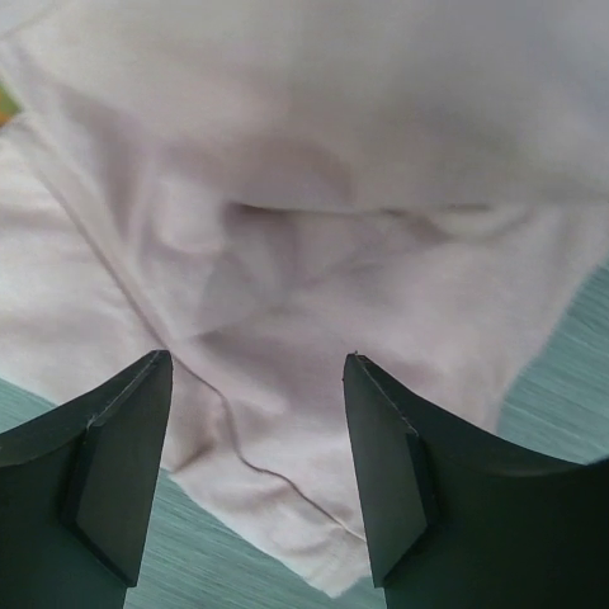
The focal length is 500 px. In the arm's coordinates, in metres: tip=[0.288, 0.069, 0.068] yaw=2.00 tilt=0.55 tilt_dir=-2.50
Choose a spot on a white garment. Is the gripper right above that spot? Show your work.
White garment: at (260, 189)
Going straight down, the gripper lands at: (271, 313)
Offset right in the picture ≈ -0.003 m
Offset up in the picture ≈ 0.048 m
Picture right, in the arm's axes = (cos(yaw), sin(yaw)) = (cos(2.00), sin(2.00)) = (-0.416, 0.909)
Picture up, in the arm's axes = (-sin(yaw), cos(yaw)) = (-0.909, -0.416)
Move = offset right · picture right + offset up · picture up = -0.003 · (-0.416, 0.909) + 0.048 · (-0.909, -0.416) = (-0.042, -0.023) m
Goal = tip + move = (0.288, 0.069) + (-0.042, -0.023) = (0.246, 0.046) m
Length of the move = √((-0.042)² + (-0.023)²) = 0.048 m
Lined up (within 0.02 m)? 0.048 ≥ 0.02, so no
